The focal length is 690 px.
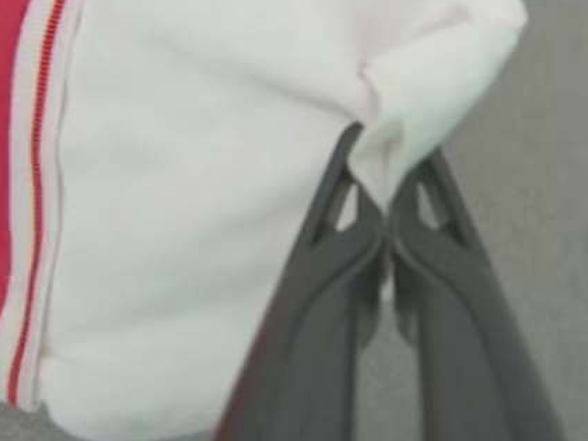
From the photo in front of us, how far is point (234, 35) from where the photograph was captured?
0.467 ft

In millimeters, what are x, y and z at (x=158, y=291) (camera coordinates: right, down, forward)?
(-30, 16, 166)

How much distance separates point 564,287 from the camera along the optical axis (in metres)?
0.319

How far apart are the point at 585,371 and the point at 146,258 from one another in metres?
0.229

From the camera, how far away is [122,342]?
171mm

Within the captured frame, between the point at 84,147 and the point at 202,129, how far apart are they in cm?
3.2

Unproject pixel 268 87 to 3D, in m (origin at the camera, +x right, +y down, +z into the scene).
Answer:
(-0.005, -0.027, 0.139)

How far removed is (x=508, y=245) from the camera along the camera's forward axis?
317 millimetres

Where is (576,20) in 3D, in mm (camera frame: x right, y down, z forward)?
(166, -116, 377)

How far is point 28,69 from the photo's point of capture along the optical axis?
173mm

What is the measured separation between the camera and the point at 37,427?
0.264m

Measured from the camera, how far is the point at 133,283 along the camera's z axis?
165 mm

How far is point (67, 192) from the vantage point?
0.170 metres

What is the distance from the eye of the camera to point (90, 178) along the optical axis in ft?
0.544
